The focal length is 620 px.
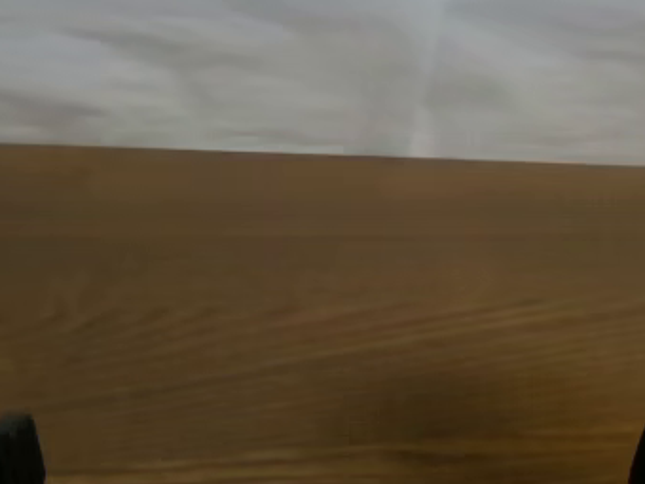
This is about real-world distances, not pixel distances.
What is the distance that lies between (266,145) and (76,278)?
0.907 ft

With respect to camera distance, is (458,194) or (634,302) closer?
(634,302)

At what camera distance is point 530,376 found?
1.276 feet

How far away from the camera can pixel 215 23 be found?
566 millimetres

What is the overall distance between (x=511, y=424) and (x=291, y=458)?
0.130 meters

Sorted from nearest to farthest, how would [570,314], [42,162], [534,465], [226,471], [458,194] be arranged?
[226,471] → [534,465] → [570,314] → [42,162] → [458,194]

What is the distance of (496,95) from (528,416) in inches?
15.77

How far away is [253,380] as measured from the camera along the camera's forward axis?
357mm

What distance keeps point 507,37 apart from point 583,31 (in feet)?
0.278

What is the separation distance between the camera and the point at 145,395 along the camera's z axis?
13.28 inches

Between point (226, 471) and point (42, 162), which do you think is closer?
point (226, 471)

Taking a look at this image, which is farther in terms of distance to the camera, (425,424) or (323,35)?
(323,35)

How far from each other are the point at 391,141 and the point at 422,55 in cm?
9.5

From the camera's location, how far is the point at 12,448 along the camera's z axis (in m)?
0.093

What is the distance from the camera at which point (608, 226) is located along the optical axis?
0.586m

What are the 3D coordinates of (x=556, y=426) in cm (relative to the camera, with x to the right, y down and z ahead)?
(13.6, 10.6, 35.4)

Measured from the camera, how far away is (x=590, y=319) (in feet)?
1.474

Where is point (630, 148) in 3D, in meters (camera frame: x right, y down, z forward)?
(0.370, -0.111, 0.724)

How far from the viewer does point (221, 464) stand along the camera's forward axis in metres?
0.305

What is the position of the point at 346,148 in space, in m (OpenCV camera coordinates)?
(0.026, -0.100, 0.659)

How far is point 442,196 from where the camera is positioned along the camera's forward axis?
23.63 inches

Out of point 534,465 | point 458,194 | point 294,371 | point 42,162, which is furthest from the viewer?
point 458,194

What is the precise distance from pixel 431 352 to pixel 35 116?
43.2 cm
